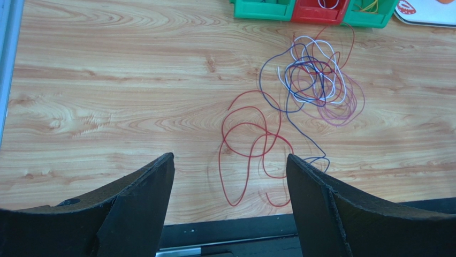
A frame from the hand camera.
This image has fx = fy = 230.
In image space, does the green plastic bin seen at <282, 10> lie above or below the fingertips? above
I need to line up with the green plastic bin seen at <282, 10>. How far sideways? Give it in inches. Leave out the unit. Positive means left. -4.0
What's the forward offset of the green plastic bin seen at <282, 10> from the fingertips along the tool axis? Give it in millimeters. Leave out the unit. 401
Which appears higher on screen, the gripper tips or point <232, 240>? the gripper tips
